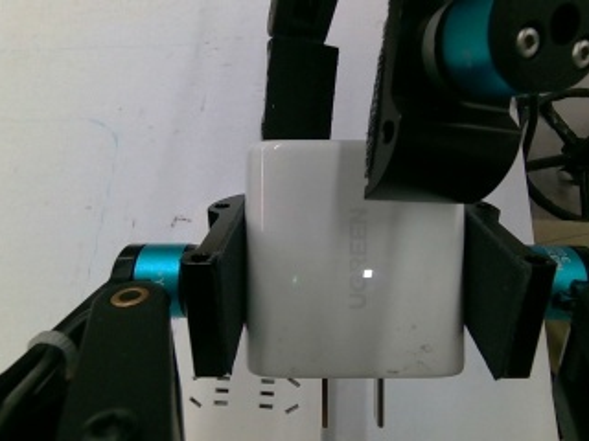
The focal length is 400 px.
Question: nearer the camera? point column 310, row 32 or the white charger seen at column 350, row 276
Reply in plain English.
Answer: The white charger seen at column 350, row 276 is closer to the camera.

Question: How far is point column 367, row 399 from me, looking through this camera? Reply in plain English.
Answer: Somewhere near 9.2 in.

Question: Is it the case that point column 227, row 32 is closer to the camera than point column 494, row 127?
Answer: No.

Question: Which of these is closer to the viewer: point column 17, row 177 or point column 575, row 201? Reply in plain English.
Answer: Point column 17, row 177, I think.

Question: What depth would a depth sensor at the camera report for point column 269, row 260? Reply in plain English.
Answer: It's about 3.5 in away.

